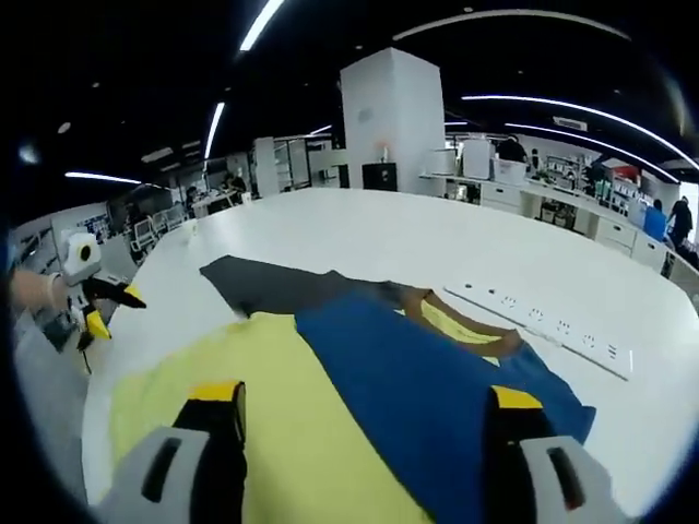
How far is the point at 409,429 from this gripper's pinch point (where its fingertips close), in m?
0.051

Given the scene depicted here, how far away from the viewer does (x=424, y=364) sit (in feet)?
0.579

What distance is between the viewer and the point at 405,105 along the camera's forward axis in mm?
2160

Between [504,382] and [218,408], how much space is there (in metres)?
0.193

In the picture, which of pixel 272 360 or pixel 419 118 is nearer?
pixel 272 360

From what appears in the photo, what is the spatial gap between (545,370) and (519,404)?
137 millimetres

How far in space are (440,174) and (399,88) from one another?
120.9 centimetres

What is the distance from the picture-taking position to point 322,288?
30.8 centimetres

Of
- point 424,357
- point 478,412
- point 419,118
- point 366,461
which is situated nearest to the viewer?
point 366,461

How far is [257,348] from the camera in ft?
0.681

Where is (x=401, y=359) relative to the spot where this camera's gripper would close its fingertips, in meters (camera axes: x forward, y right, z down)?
(0.056, 0.023, 0.014)

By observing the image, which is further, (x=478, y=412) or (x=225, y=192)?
(x=225, y=192)

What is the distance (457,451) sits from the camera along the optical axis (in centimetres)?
10.7

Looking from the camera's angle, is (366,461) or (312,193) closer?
(366,461)

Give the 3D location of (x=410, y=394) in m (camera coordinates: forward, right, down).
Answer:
(0.152, 0.037, 0.086)

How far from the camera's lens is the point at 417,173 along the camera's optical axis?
2.565 meters

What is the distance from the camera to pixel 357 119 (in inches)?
102.11

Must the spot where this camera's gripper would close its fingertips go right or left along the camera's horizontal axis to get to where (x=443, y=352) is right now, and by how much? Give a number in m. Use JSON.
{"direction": "right", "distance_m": 0.061}

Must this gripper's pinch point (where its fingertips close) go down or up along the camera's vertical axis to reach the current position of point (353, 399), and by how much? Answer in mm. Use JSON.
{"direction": "down", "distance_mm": 34}

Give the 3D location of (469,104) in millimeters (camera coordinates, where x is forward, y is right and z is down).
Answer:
(3676, 2467, -3962)

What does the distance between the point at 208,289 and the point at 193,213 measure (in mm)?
5554

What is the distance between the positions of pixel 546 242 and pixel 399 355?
49.2cm

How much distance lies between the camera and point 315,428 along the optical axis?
13.1 cm

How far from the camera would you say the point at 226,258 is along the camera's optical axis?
1.581 ft

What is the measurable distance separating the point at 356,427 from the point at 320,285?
21.3 cm

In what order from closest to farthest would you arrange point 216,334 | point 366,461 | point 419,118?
point 366,461, point 216,334, point 419,118

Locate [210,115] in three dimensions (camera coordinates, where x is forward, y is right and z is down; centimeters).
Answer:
(293.3, -296.3, -322.2)
